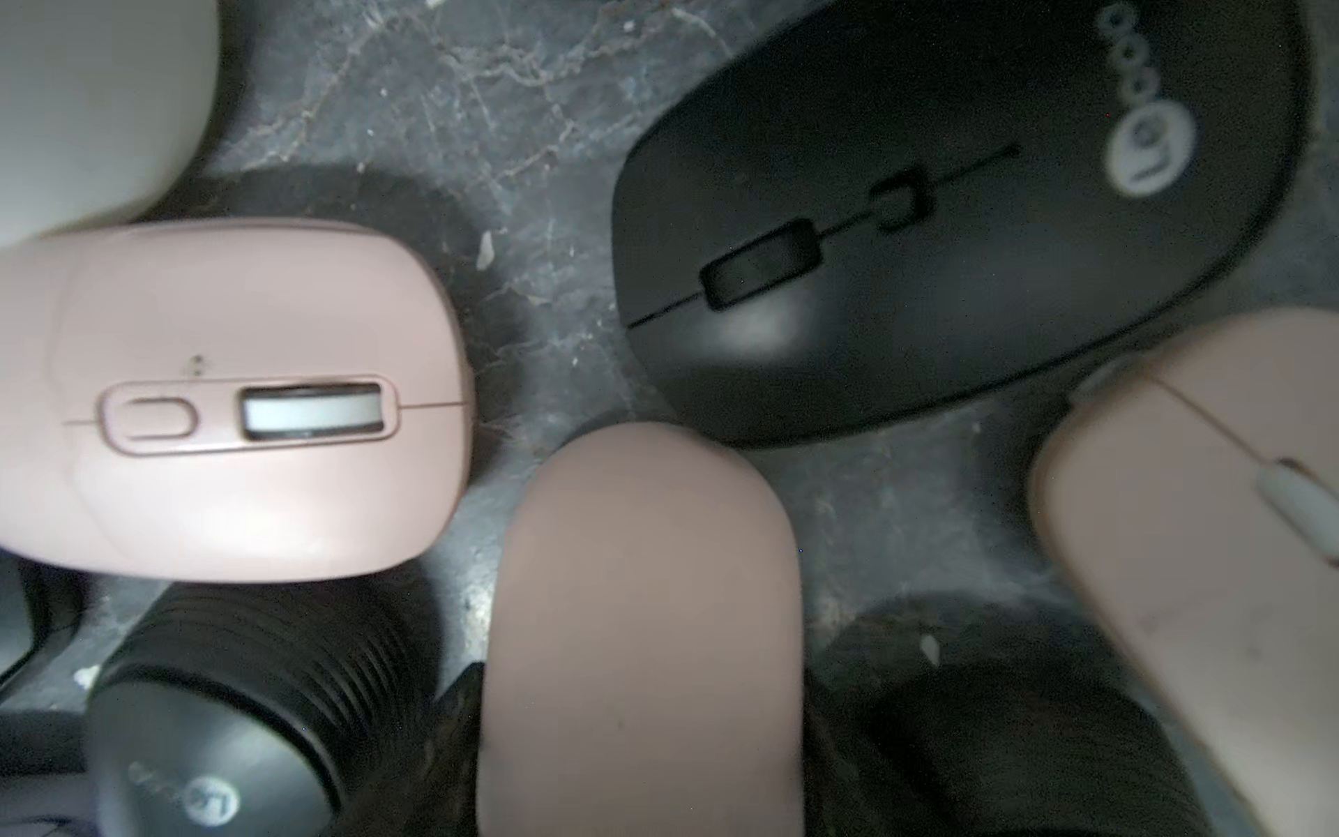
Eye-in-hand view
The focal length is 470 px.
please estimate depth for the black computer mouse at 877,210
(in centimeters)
6.2 cm.
